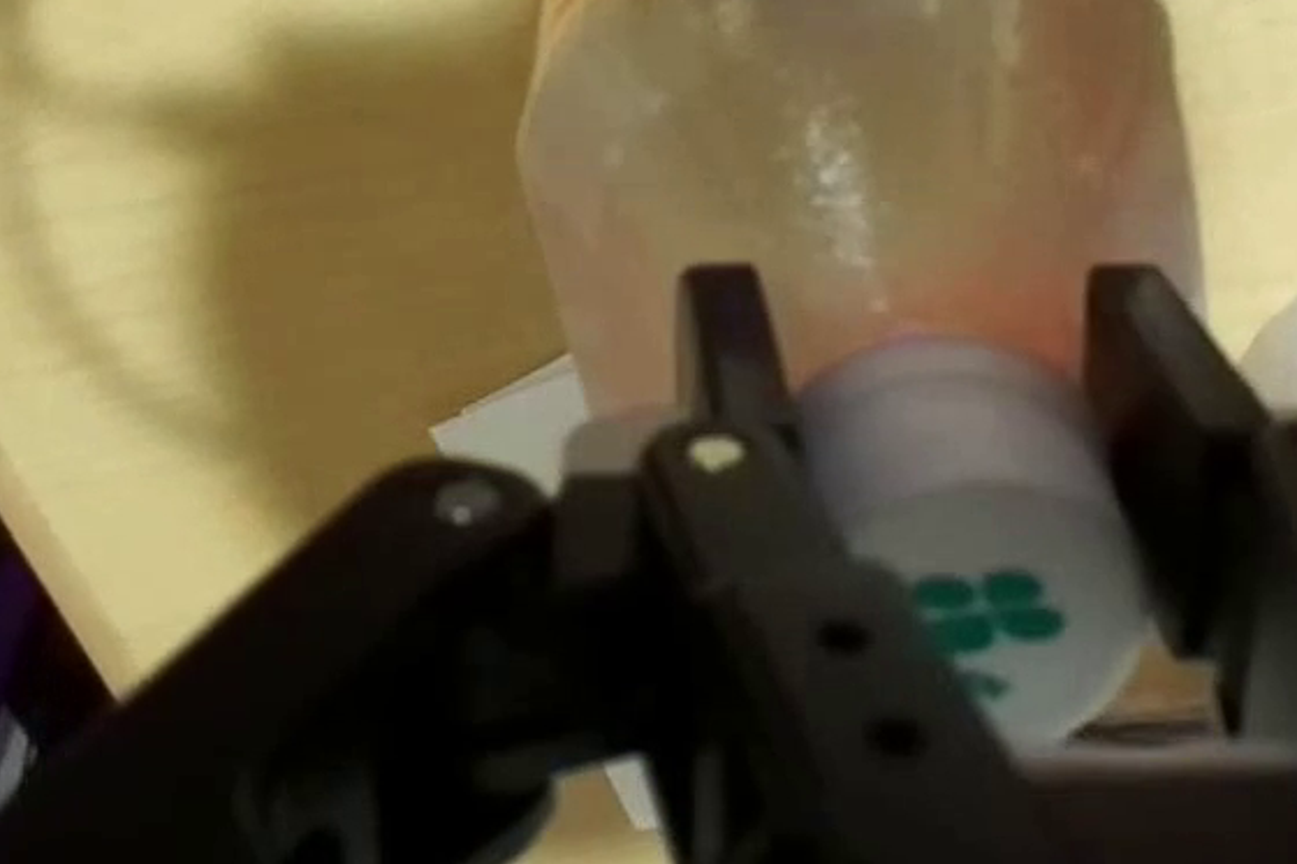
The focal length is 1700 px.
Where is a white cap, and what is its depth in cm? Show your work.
Location: (955, 448)
Endpoints: (869, 350), (1127, 672)
Size in pixels = √((1127 − 869)² + (672 − 350)²) = 413 px
Physical size ≈ 3.8 cm
Depth = focal length × physical size ÷ size in pixels = 1700 × 3.8 ÷ 413 = 15.6 cm
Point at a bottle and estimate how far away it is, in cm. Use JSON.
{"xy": [853, 89], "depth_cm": 18.5}
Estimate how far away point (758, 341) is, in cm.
14.8
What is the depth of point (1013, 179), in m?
0.183
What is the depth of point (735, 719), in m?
0.097
